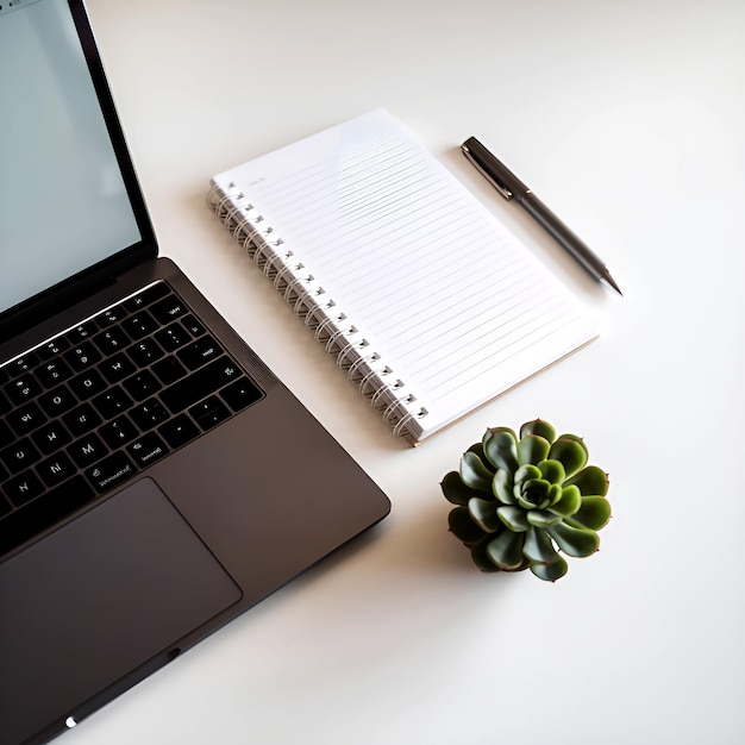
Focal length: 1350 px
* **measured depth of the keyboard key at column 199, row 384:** 760 millimetres
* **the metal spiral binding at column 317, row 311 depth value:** 795 millimetres
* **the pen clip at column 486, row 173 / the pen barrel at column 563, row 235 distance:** 71 millimetres
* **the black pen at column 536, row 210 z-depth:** 861 millimetres
